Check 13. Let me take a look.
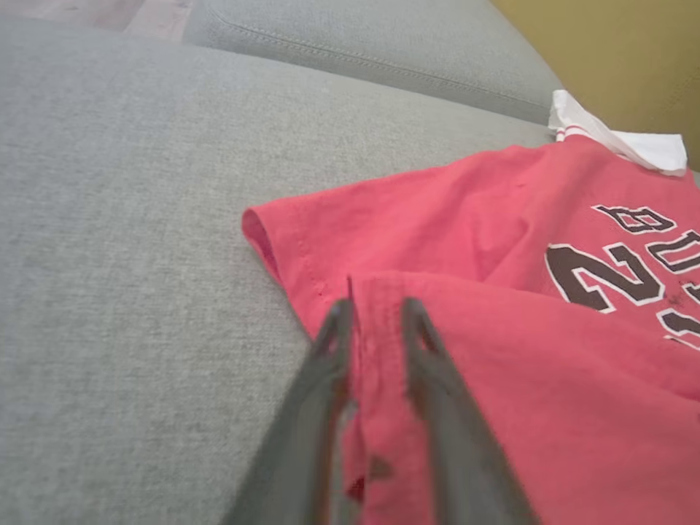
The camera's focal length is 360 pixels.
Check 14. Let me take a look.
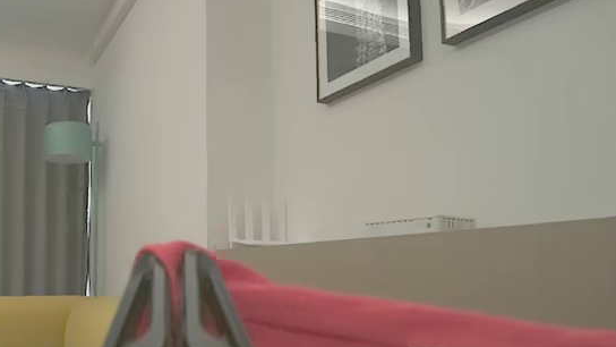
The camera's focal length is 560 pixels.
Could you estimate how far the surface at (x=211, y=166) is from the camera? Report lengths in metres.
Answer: 1.99
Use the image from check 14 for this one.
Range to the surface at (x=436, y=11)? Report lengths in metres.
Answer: 1.55
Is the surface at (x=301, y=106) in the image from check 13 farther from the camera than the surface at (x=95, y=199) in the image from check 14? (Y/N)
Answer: N
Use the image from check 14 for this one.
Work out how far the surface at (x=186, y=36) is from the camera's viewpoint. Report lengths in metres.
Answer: 2.26
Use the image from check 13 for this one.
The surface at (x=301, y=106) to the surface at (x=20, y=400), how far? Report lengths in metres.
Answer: 0.20
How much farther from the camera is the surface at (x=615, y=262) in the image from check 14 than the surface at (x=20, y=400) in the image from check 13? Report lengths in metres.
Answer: 0.74
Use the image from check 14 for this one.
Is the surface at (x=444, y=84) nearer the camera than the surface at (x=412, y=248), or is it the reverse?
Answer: surface at (x=412, y=248)
